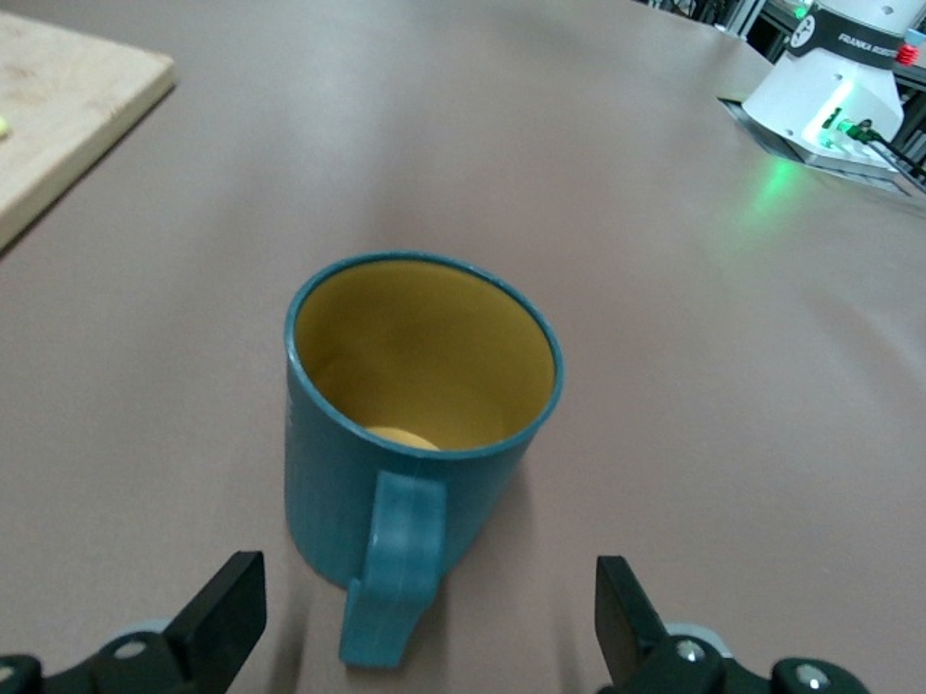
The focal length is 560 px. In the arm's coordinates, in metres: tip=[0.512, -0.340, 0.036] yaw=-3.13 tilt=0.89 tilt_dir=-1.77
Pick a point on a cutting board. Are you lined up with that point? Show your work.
Cutting board: at (75, 90)
Spot straight below the gripper: (432, 565)
Error right in the image ~ -0.231 m
Error up in the image ~ 0.294 m
Image right, in the arm's axes = (cos(yaw), sin(yaw)) = (cos(-3.13), sin(-3.13)) = (-1.000, -0.012)
Image up, in the arm's axes = (-sin(yaw), cos(yaw)) = (0.012, -1.000)
Move = error right * image right + error up * image up = -0.231 * (-1.000, -0.012) + 0.294 * (0.012, -1.000) = (0.235, -0.291) m
New position = tip + move = (0.512, -0.340) + (0.235, -0.291) = (0.747, -0.631) m
Length of the move = sqrt(0.235**2 + (-0.291)**2) = 0.374 m
Lined up (within 0.02 m)? 0.374 >= 0.02, so no
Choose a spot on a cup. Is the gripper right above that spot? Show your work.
Cup: at (426, 367)
Spot straight below the gripper: (432, 565)
Error right in the image ~ -0.005 m
Error up in the image ~ 0.078 m
Image right, in the arm's axes = (cos(yaw), sin(yaw)) = (cos(-3.13), sin(-3.13)) = (-1.000, -0.012)
Image up, in the arm's axes = (-sin(yaw), cos(yaw)) = (0.012, -1.000)
Move = error right * image right + error up * image up = -0.005 * (-1.000, -0.012) + 0.078 * (0.012, -1.000) = (0.006, -0.078) m
New position = tip + move = (0.512, -0.340) + (0.006, -0.078) = (0.518, -0.418) m
Length of the move = sqrt(0.006**2 + (-0.078)**2) = 0.078 m
Lined up (within 0.02 m)? 0.078 >= 0.02, so no
